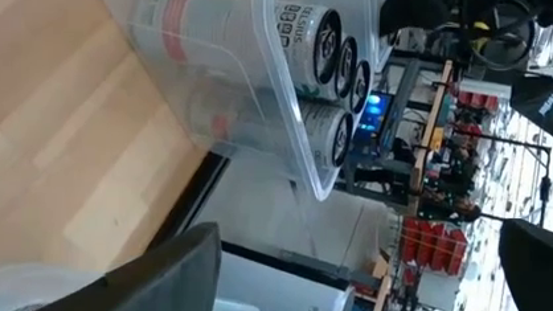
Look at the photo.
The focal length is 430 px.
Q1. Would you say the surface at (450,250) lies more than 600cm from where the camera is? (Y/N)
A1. N

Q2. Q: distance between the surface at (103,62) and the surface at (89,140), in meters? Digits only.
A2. 0.060

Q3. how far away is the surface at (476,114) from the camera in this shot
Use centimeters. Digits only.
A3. 369.4

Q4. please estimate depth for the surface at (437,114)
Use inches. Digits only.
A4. 124.7

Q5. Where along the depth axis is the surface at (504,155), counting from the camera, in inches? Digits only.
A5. 156.9

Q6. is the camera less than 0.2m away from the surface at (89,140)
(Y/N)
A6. N

